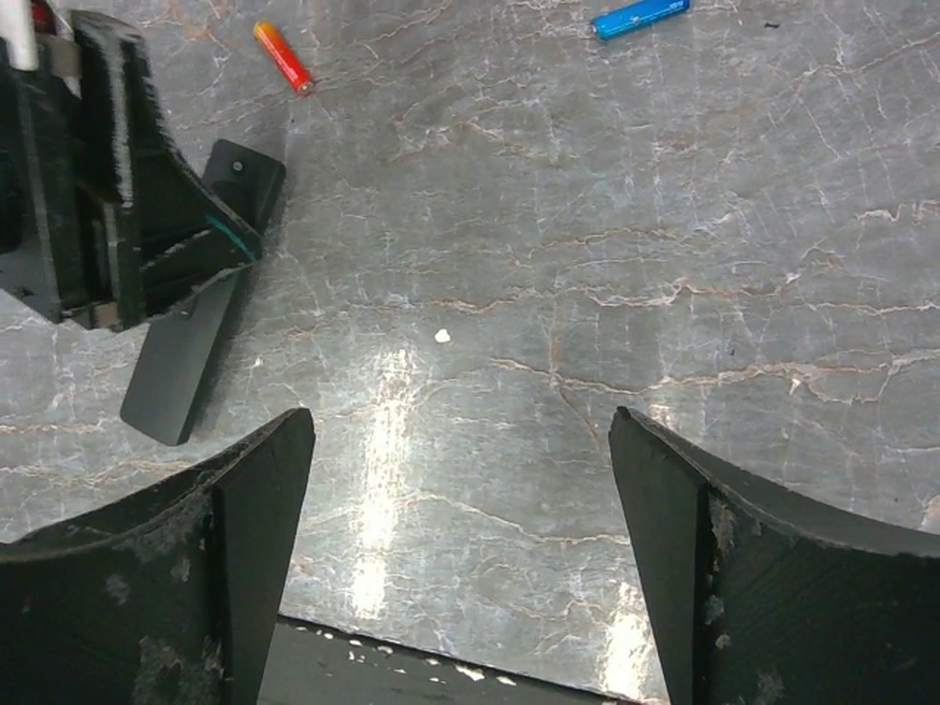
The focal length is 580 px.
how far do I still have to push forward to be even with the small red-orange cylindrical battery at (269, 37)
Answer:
230 millimetres.
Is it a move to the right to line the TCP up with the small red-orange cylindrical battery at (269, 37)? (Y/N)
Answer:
N.
